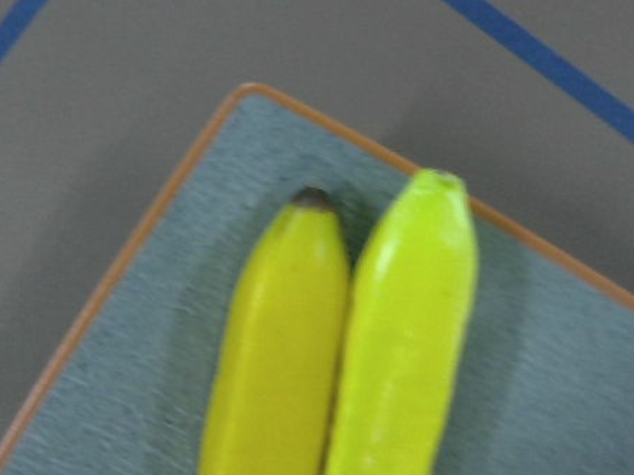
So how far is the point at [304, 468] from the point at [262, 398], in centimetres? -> Just about 2.5 centimetres.
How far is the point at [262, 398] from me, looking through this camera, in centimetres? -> Around 19.9 centimetres.
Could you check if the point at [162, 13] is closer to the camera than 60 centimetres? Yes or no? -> yes
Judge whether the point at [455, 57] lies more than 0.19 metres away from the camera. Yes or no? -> yes
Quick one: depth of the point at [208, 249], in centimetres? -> 23.6 centimetres, roughly.
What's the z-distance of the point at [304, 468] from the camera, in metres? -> The point at [304, 468] sits about 0.200 metres away.
